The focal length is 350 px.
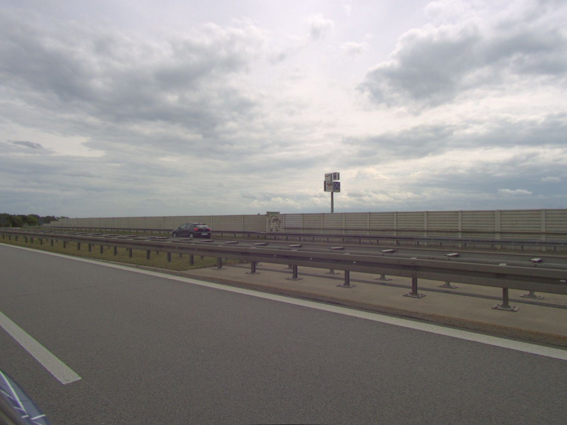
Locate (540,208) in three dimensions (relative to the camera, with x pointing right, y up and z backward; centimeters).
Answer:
(1315, 19, -1786)

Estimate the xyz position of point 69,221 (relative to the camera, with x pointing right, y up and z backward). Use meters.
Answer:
(-39.78, -1.65, -66.68)

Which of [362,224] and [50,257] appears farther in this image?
[362,224]

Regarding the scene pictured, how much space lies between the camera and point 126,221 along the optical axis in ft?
169

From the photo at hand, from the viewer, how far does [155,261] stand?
1177 centimetres

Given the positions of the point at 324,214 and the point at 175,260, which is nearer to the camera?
the point at 175,260

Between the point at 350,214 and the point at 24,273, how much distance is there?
1975 centimetres

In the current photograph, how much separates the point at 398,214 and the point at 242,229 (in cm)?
1614

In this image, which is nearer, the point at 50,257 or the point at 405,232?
the point at 50,257

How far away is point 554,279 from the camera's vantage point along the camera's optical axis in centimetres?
439

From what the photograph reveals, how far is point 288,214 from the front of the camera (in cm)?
2952

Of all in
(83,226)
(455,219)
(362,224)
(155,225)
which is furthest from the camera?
(83,226)

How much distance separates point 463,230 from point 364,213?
21.5ft

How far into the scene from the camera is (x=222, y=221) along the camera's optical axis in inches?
1435

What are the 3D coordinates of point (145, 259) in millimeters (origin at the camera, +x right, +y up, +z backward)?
(-4749, -1578, -12238)

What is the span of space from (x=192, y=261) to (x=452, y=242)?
14.7m

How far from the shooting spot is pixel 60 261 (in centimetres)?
1287

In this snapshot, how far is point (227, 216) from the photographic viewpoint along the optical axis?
35.8 metres

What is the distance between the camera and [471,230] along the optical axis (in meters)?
20.0

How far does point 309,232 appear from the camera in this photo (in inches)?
1099

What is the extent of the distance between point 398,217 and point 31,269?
19463 mm

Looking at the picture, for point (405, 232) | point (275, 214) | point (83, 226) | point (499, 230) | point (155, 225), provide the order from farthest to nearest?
point (83, 226) → point (155, 225) → point (275, 214) → point (405, 232) → point (499, 230)

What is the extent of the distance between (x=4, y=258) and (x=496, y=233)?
76.7ft
